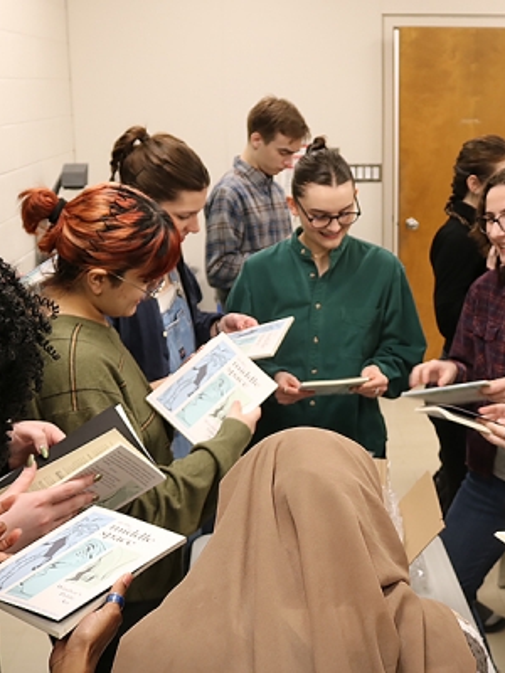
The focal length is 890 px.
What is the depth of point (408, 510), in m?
2.033
